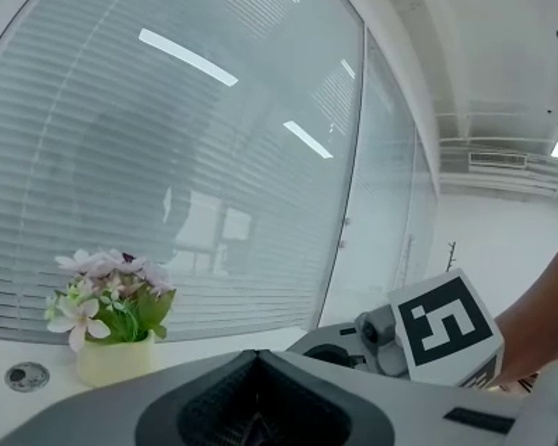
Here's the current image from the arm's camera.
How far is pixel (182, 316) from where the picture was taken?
41.5 centimetres
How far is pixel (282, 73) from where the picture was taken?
57.2 centimetres
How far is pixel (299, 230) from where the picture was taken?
66.8 centimetres
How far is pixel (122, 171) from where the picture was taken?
32.3 centimetres
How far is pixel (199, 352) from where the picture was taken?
37.5 centimetres
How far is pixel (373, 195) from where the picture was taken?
103.6 centimetres
